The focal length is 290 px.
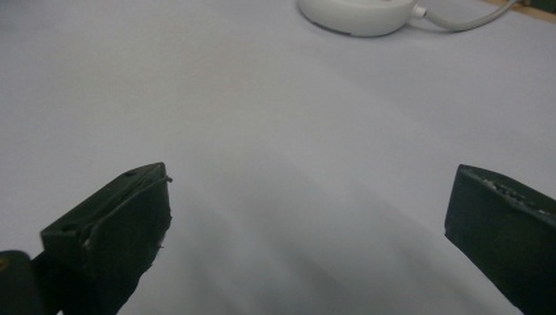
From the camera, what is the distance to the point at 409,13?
0.873ft

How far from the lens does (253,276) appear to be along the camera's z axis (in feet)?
0.428

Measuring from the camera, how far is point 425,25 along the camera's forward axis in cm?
29.6

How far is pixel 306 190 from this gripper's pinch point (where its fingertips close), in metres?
0.051

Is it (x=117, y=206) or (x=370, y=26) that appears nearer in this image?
(x=117, y=206)

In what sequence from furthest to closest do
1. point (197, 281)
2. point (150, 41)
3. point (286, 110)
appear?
point (150, 41) → point (286, 110) → point (197, 281)

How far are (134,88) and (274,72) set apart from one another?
10.5 cm

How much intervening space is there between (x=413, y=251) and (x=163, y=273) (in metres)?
0.121

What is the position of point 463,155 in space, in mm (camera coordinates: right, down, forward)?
(122, -1, 186)

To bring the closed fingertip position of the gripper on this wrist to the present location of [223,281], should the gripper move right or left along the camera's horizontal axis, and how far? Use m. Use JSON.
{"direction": "left", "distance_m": 0.033}

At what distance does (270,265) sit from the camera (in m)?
0.134

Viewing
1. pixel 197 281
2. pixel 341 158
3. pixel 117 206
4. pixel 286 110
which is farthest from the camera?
pixel 286 110

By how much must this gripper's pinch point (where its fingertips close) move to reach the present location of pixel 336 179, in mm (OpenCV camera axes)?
(26, 6, 55)

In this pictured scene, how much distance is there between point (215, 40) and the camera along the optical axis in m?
0.252

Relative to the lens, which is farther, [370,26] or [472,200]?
[370,26]

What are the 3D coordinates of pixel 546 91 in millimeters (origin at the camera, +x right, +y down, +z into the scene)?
(226, -55, 238)

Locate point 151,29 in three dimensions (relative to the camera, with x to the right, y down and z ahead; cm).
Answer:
(-11.4, -11.5, 25.6)

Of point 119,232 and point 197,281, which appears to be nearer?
point 119,232

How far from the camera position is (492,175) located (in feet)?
0.254

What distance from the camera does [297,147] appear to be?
0.180 metres

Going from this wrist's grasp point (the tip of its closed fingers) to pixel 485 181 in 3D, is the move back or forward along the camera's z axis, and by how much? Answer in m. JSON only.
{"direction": "back", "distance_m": 0.038}

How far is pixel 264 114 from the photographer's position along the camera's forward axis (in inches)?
7.75

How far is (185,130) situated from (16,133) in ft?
0.330

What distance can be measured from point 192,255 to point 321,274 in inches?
2.43

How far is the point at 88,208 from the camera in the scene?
0.063 meters

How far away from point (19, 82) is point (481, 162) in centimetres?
32.1

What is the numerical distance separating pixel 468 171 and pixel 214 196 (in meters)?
0.117
